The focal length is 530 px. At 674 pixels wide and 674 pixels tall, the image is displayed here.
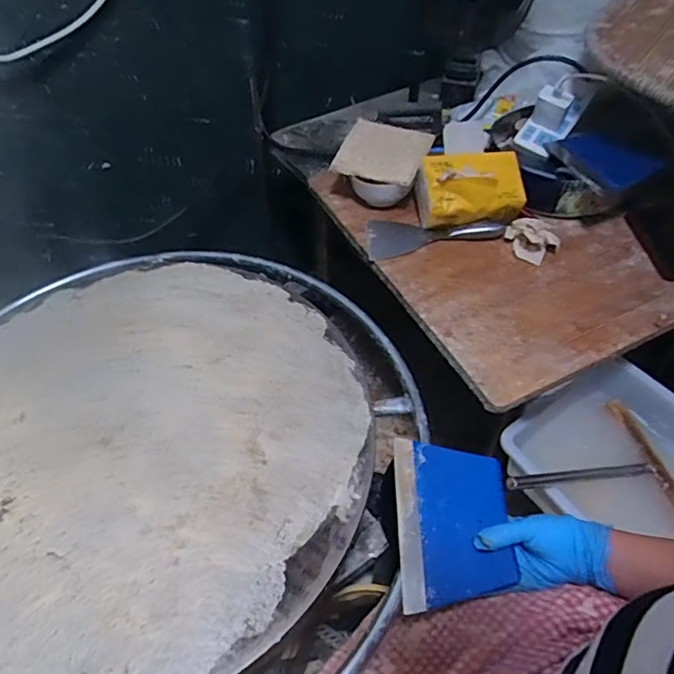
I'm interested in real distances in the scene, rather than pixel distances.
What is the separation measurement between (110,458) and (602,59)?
893mm

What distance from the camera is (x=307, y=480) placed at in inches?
23.22

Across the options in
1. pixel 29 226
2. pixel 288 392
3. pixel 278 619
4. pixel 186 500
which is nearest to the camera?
pixel 278 619

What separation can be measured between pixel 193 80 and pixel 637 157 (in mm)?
792

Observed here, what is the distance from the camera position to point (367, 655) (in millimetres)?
515

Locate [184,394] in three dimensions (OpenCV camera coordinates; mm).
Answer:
(-191, 73, 666)

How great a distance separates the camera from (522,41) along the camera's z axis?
1.094m

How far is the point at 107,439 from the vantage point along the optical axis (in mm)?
625

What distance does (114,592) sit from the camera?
519 mm

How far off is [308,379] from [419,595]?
0.279m

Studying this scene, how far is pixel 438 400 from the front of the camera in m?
1.304

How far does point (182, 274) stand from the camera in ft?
2.626

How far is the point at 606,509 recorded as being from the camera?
0.807 metres

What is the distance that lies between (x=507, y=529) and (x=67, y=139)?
38.37 inches

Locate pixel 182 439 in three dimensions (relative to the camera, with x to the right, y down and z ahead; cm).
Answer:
(-18.3, 12.2, 62.8)

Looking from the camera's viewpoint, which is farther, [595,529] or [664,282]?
[664,282]

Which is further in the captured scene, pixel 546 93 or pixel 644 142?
pixel 546 93

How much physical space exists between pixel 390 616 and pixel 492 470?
0.198m

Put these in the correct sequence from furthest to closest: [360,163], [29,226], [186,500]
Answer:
[29,226] > [360,163] > [186,500]

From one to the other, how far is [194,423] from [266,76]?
31.98 inches

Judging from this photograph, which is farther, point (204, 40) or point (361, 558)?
point (204, 40)

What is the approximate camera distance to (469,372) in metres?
0.700

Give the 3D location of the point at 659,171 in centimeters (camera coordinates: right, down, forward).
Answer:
(49.1, -25.2, 81.4)
